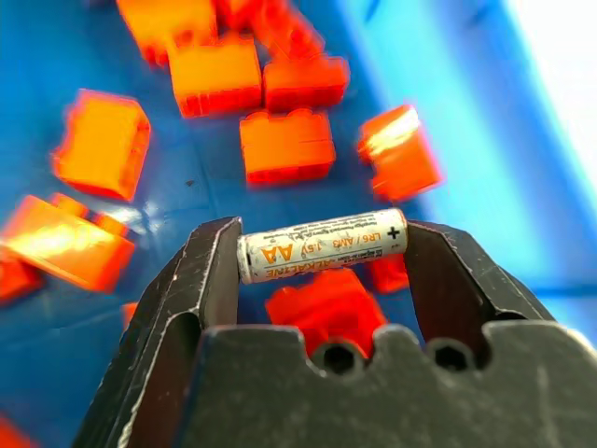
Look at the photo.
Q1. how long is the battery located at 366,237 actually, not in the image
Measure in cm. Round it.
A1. Judging from the image, the battery located at 366,237 is about 5 cm long.

